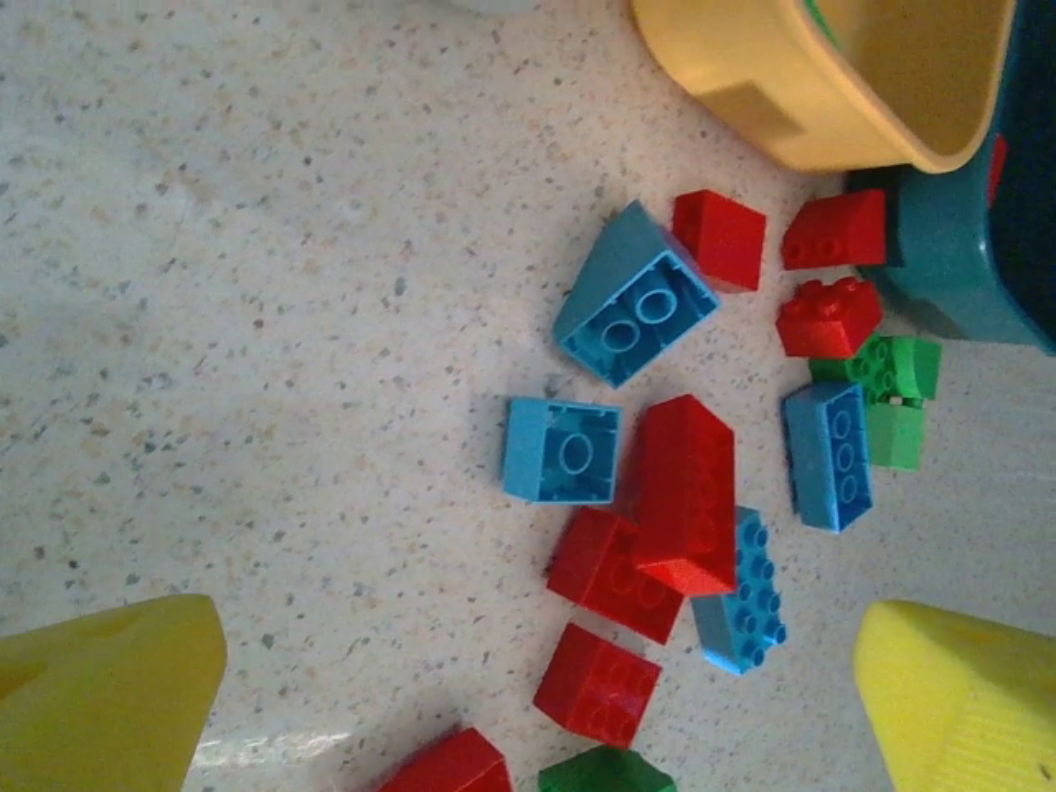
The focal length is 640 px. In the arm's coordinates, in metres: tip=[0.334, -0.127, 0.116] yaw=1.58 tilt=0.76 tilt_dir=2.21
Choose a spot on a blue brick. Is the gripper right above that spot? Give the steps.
Blue brick: at (639, 296)
Spot straight below the gripper: (309, 501)
Error right in the image ≈ 0.098 m
Error up in the image ≈ 0.060 m
Image right, in the arm's axes = (cos(yaw), sin(yaw)) = (cos(1.58), sin(1.58)) = (-0.009, 1.000)
Image up, in the arm's axes = (-sin(yaw), cos(yaw)) = (-1.000, -0.009)
Move = error right · image right + error up · image up = 0.098 · (-0.009, 1.000) + 0.060 · (-1.000, -0.009) = (-0.061, 0.097) m
New position = tip + move = (0.334, -0.127) + (-0.061, 0.097) = (0.273, -0.030) m
Distance to move = √((-0.061)² + 0.097²) = 0.115 m
Lined up (within 0.02 m)? 0.115 ≥ 0.02, so no
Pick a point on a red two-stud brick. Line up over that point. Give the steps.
Red two-stud brick: at (596, 692)
Spot straight below the gripper: (309, 501)
Error right in the image ≈ 0.090 m
Error up in the image ≈ -0.074 m
Image right, in the arm's axes = (cos(yaw), sin(yaw)) = (cos(1.58), sin(1.58)) = (-0.009, 1.000)
Image up, in the arm's axes = (-sin(yaw), cos(yaw)) = (-1.000, -0.009)
Move = error right · image right + error up · image up = 0.090 · (-0.009, 1.000) + (-0.074) · (-1.000, -0.009) = (0.073, 0.091) m
New position = tip + move = (0.334, -0.127) + (0.073, 0.091) = (0.407, -0.036) m
Distance to move = √(0.073² + 0.091²) = 0.117 m
Lined up to begin with (within 0.02 m)? 0.117 ≥ 0.02, so no
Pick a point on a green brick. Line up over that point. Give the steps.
Green brick: at (606, 768)
Spot straight below the gripper: (309, 501)
Error right in the image ≈ 0.102 m
Error up in the image ≈ -0.110 m
Image right, in the arm's axes = (cos(yaw), sin(yaw)) = (cos(1.58), sin(1.58)) = (-0.009, 1.000)
Image up, in the arm's axes = (-sin(yaw), cos(yaw)) = (-1.000, -0.009)
Move = error right · image right + error up · image up = 0.102 · (-0.009, 1.000) + (-0.110) · (-1.000, -0.009) = (0.109, 0.103) m
New position = tip + move = (0.334, -0.127) + (0.109, 0.103) = (0.443, -0.024) m
Distance to move = √(0.109² + 0.103²) = 0.150 m
Lined up to begin with (within 0.02 m)? 0.150 ≥ 0.02, so no
